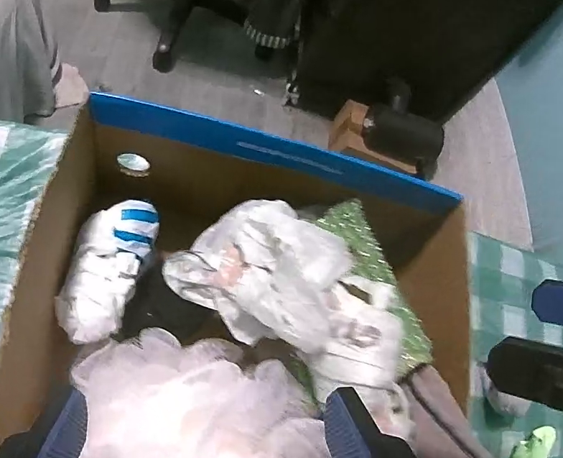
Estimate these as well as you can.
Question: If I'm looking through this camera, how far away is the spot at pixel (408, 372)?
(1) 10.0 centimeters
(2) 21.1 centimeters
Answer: (2) 21.1 centimeters

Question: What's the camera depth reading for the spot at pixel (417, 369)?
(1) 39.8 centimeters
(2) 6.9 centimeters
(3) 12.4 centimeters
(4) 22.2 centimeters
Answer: (4) 22.2 centimeters

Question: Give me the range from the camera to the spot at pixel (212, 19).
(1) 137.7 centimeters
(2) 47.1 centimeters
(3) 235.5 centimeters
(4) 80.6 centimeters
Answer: (1) 137.7 centimeters

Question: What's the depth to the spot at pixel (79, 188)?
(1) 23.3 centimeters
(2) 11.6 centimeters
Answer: (1) 23.3 centimeters

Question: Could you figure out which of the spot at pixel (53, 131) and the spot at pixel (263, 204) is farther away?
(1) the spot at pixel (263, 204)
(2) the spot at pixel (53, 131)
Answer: (2) the spot at pixel (53, 131)

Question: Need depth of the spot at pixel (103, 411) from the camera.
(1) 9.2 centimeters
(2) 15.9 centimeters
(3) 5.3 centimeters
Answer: (2) 15.9 centimeters

